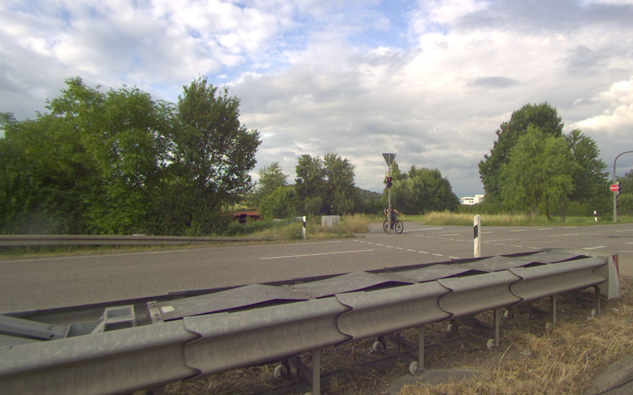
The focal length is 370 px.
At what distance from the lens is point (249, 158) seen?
59.9ft

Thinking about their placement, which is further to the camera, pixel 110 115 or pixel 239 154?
pixel 239 154

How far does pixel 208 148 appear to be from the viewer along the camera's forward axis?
55.5 feet

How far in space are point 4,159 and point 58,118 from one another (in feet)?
7.75

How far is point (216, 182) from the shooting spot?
18256mm

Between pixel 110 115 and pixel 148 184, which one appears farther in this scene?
pixel 148 184

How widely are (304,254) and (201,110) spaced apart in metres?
10.2

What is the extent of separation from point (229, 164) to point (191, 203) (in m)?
2.63

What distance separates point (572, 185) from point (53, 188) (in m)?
40.7

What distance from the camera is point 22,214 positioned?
14.3m

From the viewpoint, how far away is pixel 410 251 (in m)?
10.7

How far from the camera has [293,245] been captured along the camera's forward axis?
1281 centimetres

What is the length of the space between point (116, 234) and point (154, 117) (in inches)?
190

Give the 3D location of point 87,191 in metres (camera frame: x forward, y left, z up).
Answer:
(15.52, 9.46, 0.27)

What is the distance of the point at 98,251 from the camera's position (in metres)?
11.9

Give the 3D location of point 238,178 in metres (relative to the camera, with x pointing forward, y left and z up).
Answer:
(18.21, 3.83, 0.91)

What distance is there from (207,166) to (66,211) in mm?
5743

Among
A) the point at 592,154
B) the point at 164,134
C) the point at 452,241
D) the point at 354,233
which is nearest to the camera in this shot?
the point at 452,241

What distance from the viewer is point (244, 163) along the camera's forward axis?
18207 millimetres

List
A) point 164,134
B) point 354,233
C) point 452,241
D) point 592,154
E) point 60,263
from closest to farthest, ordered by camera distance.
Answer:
point 60,263, point 452,241, point 164,134, point 354,233, point 592,154

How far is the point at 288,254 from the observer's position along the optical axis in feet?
34.6

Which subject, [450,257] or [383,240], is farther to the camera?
[383,240]

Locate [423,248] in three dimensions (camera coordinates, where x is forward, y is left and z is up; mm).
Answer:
(11590, -3441, -1567)
